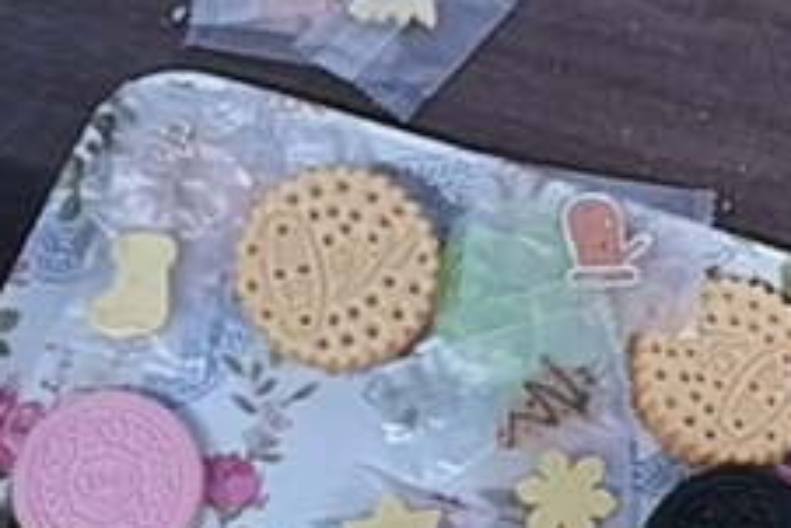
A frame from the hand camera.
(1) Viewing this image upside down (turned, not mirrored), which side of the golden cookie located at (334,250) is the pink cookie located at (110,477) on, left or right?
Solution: Right.
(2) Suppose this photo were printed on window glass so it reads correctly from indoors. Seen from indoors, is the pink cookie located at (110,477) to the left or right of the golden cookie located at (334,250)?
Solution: Left.
